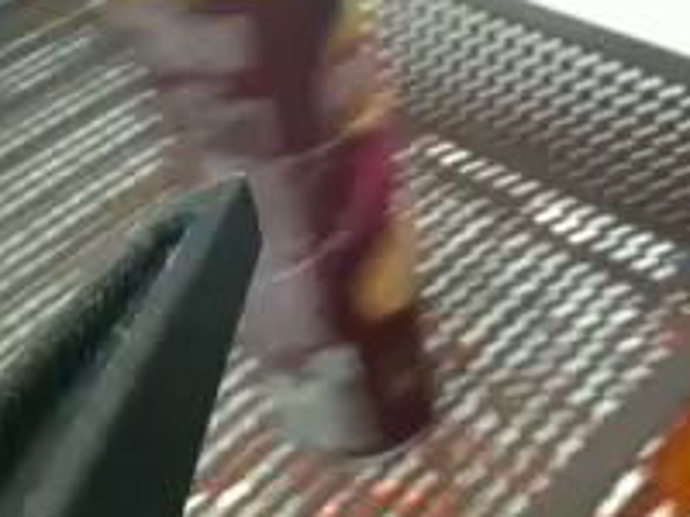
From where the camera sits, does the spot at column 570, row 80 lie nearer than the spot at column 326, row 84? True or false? False
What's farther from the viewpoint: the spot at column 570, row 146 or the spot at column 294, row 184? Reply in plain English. It's the spot at column 570, row 146.
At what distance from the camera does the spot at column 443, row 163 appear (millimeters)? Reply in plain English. Approximately 552 mm.
